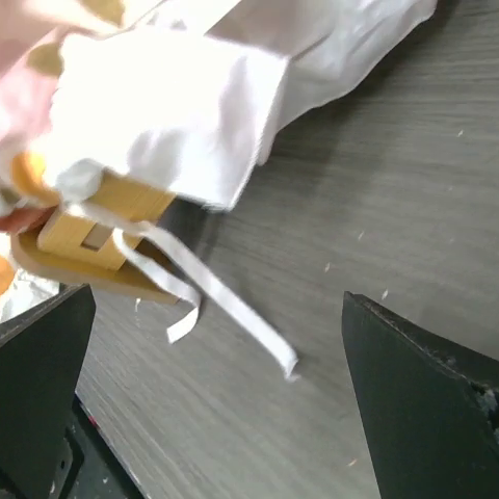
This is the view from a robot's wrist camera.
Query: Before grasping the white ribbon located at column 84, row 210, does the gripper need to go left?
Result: Yes.
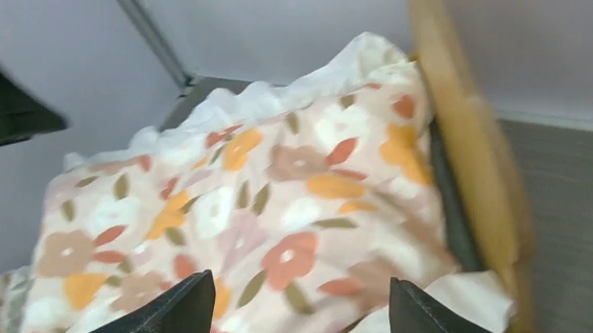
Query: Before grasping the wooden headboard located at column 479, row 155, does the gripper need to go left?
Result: No.
